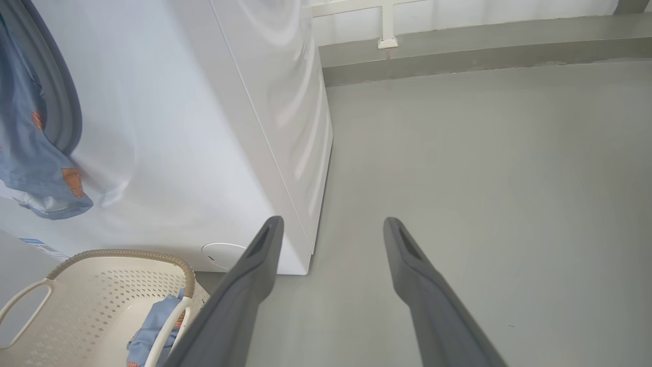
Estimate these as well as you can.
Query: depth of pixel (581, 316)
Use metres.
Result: 0.337 m
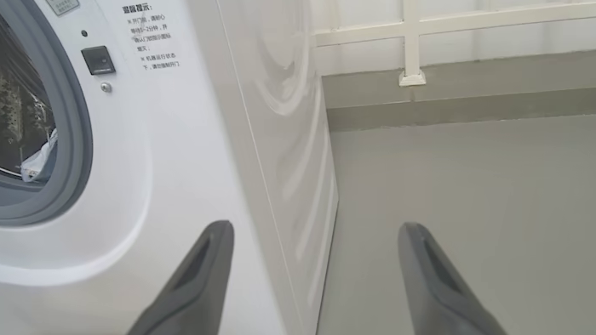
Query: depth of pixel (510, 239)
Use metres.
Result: 0.741 m
